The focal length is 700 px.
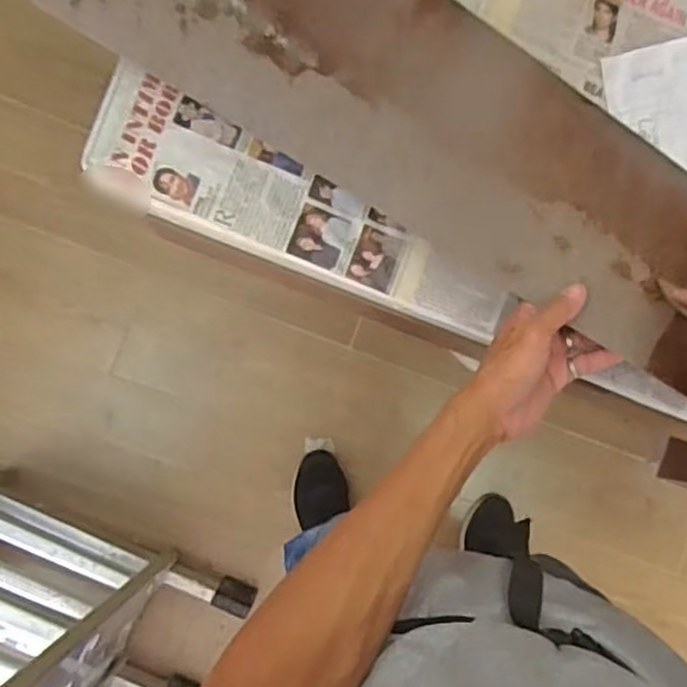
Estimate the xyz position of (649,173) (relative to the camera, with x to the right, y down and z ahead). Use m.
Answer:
(0.264, -0.147, 0.590)

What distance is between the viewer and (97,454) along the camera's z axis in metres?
1.39

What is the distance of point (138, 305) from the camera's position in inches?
56.81

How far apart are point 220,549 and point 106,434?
0.986 ft

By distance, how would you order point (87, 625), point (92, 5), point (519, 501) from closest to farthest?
point (92, 5) → point (87, 625) → point (519, 501)

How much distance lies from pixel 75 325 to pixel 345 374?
0.52 meters

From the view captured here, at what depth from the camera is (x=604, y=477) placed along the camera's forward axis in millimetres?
1381

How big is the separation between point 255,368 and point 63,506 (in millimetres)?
416

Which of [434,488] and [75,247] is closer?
[434,488]

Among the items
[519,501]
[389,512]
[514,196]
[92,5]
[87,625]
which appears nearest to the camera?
[389,512]

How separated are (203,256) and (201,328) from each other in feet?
0.44

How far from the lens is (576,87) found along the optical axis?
0.61 meters

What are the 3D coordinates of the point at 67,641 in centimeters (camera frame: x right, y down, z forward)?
(-30.6, 33.8, 82.6)

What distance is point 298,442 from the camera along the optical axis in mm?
1386

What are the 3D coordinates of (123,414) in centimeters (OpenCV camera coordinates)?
(-40.4, 14.1, 141.1)

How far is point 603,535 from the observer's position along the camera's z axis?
137.9 cm

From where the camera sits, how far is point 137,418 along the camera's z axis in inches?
55.20

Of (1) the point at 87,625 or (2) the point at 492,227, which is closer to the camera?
(2) the point at 492,227

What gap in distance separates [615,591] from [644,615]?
0.08 metres

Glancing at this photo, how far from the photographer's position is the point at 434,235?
21.29 inches

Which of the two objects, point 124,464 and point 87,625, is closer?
point 87,625

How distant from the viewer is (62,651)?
80.4 cm

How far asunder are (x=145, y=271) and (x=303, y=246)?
3.012 feet
